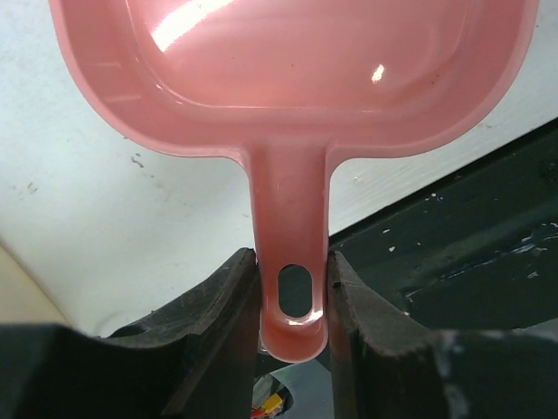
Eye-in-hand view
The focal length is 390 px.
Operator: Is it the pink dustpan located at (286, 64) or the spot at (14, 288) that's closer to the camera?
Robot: Between the pink dustpan located at (286, 64) and the spot at (14, 288), the one closer to the camera is the pink dustpan located at (286, 64).
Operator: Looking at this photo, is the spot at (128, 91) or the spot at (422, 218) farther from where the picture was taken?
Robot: Between the spot at (422, 218) and the spot at (128, 91), the one that lies farther from the camera is the spot at (422, 218).
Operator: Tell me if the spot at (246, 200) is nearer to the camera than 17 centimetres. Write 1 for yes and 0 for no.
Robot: 0
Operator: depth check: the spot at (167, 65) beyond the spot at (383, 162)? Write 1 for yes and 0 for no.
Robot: 0
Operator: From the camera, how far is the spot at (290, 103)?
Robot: The camera is separated from the spot at (290, 103) by 14.8 centimetres.
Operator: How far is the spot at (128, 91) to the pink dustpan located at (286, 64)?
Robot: The distance from the spot at (128, 91) to the pink dustpan located at (286, 64) is 5.6 centimetres.
